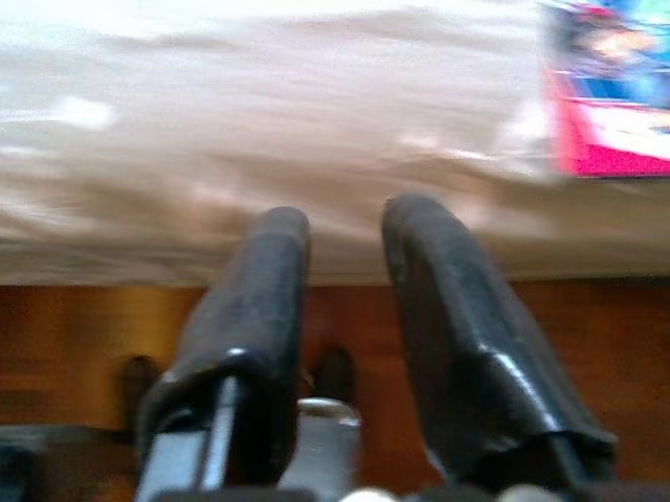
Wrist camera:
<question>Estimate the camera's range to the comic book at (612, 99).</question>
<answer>Estimated at 31.4 cm.</answer>
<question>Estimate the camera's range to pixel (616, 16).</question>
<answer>Estimated at 32.9 cm.</answer>
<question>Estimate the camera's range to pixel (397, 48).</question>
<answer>Estimated at 31.7 cm.</answer>
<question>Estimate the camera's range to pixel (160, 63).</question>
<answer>Estimated at 31.4 cm.</answer>
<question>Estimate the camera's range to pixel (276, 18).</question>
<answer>Estimated at 31.9 cm.</answer>
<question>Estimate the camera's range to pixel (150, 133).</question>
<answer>Estimated at 31.4 cm.</answer>
